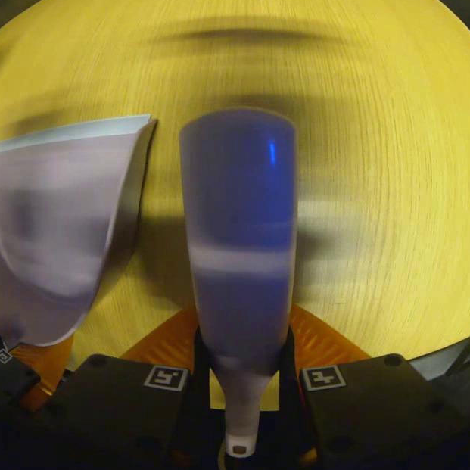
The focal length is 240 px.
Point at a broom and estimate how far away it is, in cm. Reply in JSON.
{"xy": [238, 237], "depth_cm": 7.2}
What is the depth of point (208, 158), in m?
0.069
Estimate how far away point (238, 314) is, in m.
0.080
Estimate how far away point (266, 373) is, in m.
0.091
